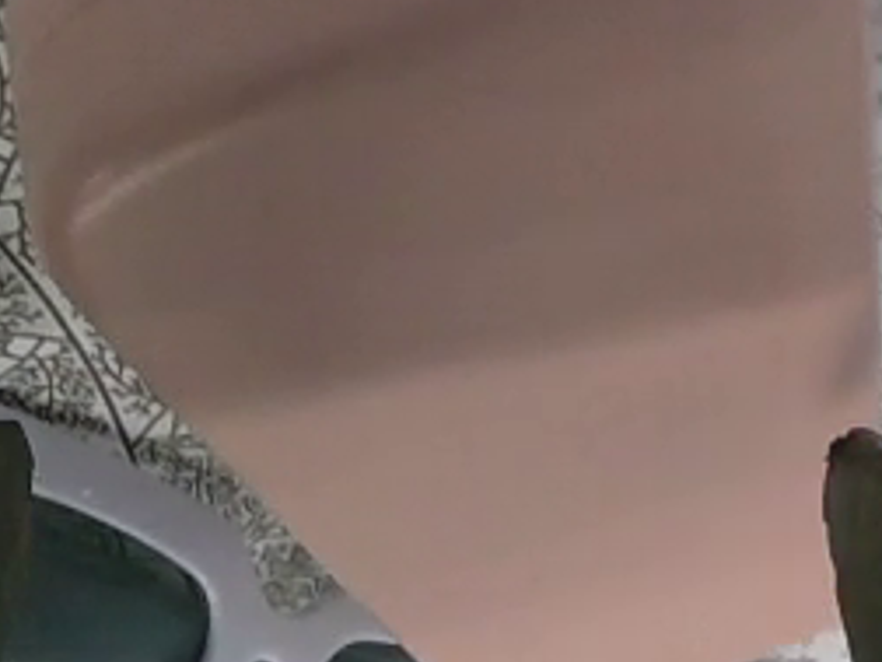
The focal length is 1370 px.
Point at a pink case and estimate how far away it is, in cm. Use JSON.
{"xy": [449, 103], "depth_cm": 10.0}
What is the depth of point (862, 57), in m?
0.108
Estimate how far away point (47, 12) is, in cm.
10.6
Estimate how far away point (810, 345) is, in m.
0.142
